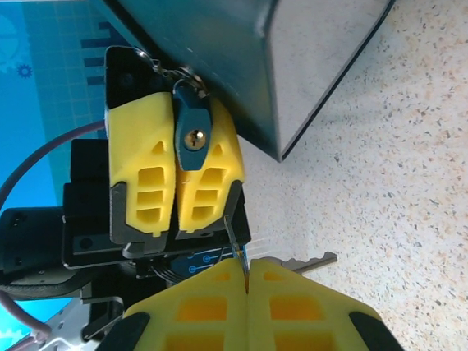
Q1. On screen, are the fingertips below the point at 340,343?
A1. no

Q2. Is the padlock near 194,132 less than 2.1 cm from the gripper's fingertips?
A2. no

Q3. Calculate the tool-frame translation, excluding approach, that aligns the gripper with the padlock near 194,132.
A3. 1.9 cm left / 2.8 cm up

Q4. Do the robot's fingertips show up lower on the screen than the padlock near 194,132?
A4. yes

